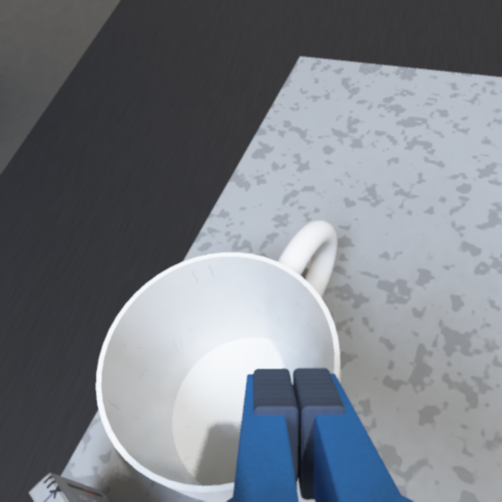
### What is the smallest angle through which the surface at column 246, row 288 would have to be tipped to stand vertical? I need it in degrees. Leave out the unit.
1

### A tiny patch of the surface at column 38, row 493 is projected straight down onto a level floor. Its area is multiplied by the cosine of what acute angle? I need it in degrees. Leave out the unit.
1

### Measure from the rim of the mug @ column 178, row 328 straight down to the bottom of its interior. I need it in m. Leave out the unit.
0.061

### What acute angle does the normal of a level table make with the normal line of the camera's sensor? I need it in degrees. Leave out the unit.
36

